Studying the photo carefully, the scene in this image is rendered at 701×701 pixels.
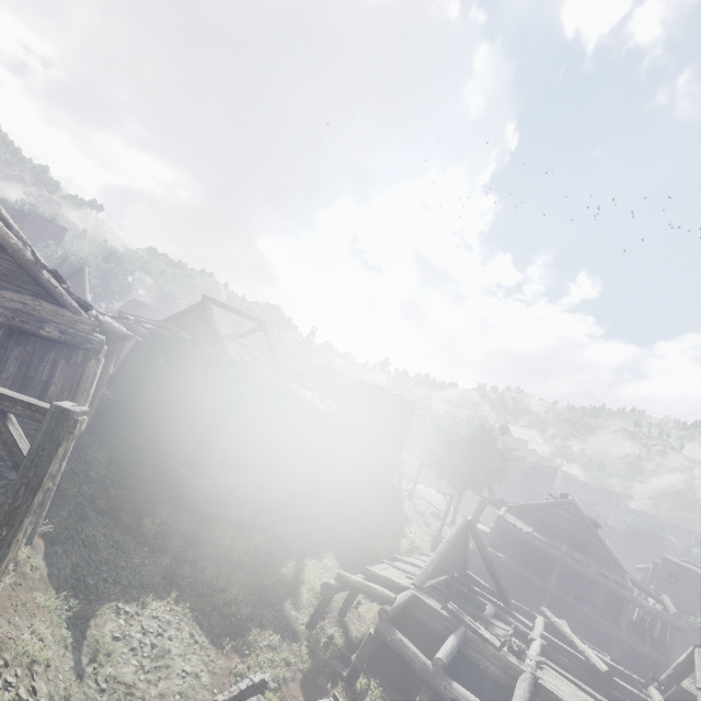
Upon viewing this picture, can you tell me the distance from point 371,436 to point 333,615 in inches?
759

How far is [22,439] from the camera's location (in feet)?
13.8

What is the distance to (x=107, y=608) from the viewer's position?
10.1m

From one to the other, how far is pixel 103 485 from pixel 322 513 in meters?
13.4

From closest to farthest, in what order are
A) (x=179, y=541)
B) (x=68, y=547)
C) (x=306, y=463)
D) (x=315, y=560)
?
1. (x=68, y=547)
2. (x=179, y=541)
3. (x=315, y=560)
4. (x=306, y=463)

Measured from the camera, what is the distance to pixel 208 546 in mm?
14977

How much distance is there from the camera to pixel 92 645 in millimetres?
8977

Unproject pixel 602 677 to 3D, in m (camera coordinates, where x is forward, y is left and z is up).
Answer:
(14.74, -10.62, -13.75)

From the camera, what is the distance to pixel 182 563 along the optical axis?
13305 mm

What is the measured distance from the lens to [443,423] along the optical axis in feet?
135

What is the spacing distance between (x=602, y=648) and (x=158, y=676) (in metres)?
29.7

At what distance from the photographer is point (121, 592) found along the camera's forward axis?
10.9 metres

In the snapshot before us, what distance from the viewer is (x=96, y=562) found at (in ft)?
36.8

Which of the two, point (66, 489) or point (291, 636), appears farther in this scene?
point (291, 636)

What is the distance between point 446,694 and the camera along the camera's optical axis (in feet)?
34.9

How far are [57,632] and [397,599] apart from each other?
10421mm

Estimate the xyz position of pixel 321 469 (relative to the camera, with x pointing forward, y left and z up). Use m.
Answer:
(25.06, 2.08, -8.50)

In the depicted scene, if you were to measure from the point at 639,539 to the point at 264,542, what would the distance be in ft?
243

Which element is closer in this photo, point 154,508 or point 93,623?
point 93,623

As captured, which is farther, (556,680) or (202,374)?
(202,374)

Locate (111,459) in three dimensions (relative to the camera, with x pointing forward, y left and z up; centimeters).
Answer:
(1641, 1120, -510)

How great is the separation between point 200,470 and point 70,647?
9.17 metres

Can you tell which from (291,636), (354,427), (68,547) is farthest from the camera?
(354,427)
